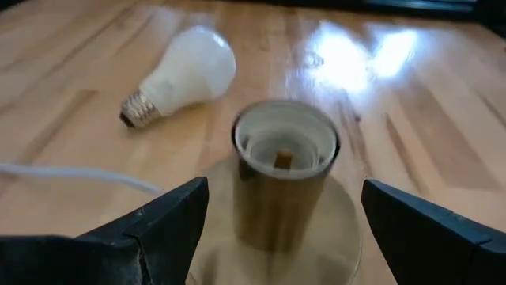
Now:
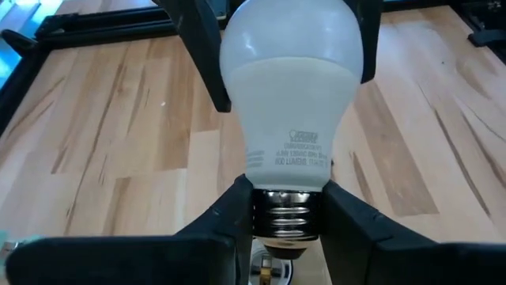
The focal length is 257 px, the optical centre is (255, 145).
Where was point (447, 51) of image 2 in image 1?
[485, 54]
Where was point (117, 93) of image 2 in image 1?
[115, 26]
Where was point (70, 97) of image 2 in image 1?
[60, 20]
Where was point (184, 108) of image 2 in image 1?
hidden
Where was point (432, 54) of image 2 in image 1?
[469, 54]
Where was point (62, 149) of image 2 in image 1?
[26, 55]
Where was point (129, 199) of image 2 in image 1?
[88, 111]
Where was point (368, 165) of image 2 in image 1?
[404, 129]
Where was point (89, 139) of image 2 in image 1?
[65, 53]
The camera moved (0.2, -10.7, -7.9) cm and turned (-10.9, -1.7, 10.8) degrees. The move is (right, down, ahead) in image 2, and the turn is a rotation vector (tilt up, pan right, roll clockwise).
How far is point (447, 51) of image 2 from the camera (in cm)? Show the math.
Same point in image 1: (485, 54)
Lens distortion: small
With the camera's turn undone = (485, 54) rotated by (10.9, 1.7, -10.8) degrees = (497, -60)
Disparity in y = -60 - 51 = -111 px
Pixels from centre = -60 - 145 = -205 px
Depth = (focal length × move down - pixels from centre × move ahead) / disparity = (257 × (-10.7) - (-205) × (-7.9)) / (-111) = (-2749.9 - 1619.5) / (-111) = -4369.4 / (-111) = 39.4 cm
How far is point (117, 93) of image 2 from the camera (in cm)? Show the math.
Same point in image 1: (115, 26)
Lens distortion: small
With the camera's turn undone = (115, 26) rotated by (10.9, 1.7, -10.8) degrees = (85, -5)
Disparity in y = -5 - 93 = -98 px
Pixels from centre = -5 - 145 = -150 px
Depth = (focal length × move down - pixels from centre × move ahead) / disparity = (257 × (-10.7) - (-150) × (-7.9)) / (-98) = (-2749.9 - 1185) / (-98) = -3934.9 / (-98) = 40.2 cm
